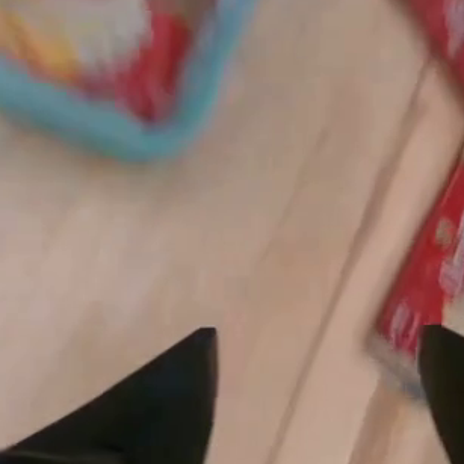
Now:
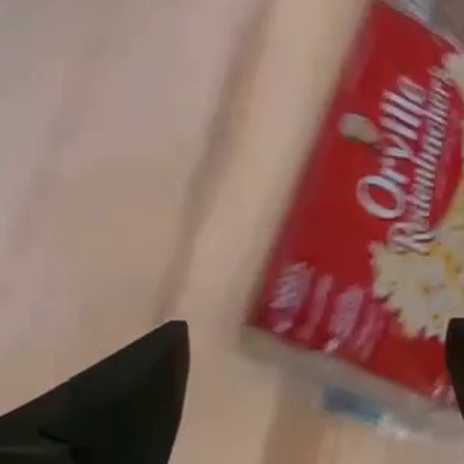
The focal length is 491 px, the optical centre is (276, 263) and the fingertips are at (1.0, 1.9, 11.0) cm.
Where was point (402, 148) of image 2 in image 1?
out of view
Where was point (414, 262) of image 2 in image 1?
out of view
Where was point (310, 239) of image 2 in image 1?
[410, 291]
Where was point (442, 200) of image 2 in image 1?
out of view
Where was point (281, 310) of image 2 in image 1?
[393, 330]
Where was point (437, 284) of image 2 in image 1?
out of view
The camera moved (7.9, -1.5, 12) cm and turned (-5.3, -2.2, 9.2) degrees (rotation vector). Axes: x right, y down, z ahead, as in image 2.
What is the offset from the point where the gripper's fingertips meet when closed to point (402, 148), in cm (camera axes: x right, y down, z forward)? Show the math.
In image 1: out of view, so can't triangulate
Depth ~ 17.6 cm
Right of the camera = (x - centre x) * depth / focal length = (402 - 276) * 17.6 / 491 = 4.5 cm
Down from the camera = (y - centre y) * depth / focal length = (148 - 263) * 17.6 / 491 = -4.1 cm
Offset = (right, down, depth) - fingertips = (4.5, -4.1, 17.6) - (1.0, 1.9, 11.0) = (3.5, -6.0, 6.6) cm
Is that point where the fingertips would close? no
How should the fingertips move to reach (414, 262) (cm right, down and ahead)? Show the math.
In image 1: out of view, so can't triangulate
Depth ~ 17.2 cm
Right of the camera = (x - centre x) * depth / focal length = (414 - 276) * 17.2 / 491 = 4.8 cm
Down from the camera = (y - centre y) * depth / focal length = (262 - 263) * 17.2 / 491 = 0.0 cm
Offset = (right, down, depth) - fingertips = (4.8, 0.0, 17.2) - (1.0, 1.9, 11.0) = (3.8, -1.9, 6.2) cm
Is that point where the fingertips would close? no
